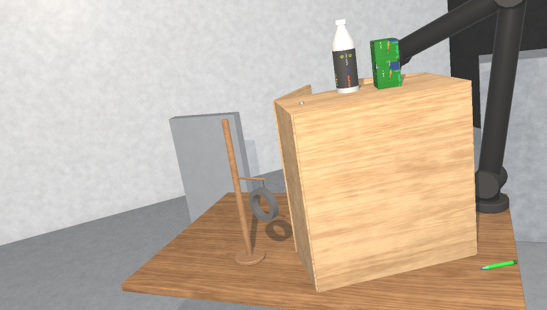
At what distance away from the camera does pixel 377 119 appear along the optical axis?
4.144 ft

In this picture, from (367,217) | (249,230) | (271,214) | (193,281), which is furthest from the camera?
(249,230)

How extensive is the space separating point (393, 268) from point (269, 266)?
1.322ft

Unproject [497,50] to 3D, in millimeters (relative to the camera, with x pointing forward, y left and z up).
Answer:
(1510, -719, 334)

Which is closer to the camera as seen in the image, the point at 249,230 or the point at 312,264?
the point at 312,264

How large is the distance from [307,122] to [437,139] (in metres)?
0.379

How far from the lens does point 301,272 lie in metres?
1.489

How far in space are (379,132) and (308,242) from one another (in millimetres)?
370

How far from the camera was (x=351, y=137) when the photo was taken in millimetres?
1263

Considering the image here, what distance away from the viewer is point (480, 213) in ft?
5.520

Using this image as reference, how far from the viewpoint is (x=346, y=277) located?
1372 millimetres

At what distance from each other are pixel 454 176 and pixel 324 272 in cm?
46.3

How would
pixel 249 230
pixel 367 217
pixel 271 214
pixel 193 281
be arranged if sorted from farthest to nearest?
pixel 249 230 > pixel 193 281 > pixel 271 214 > pixel 367 217

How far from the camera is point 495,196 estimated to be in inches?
65.90

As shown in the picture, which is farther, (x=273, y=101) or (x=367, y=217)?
(x=273, y=101)

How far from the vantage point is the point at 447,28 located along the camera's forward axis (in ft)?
5.226

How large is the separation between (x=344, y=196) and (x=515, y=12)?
0.787 meters

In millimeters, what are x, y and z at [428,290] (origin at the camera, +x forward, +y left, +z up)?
(1299, -428, -373)

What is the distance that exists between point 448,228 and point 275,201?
519mm

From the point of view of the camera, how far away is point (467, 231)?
4.608 ft

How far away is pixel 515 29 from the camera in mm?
1464

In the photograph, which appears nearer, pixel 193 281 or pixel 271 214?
pixel 271 214

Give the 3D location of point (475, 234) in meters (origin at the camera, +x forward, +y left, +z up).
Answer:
(1.411, -0.604, -0.237)
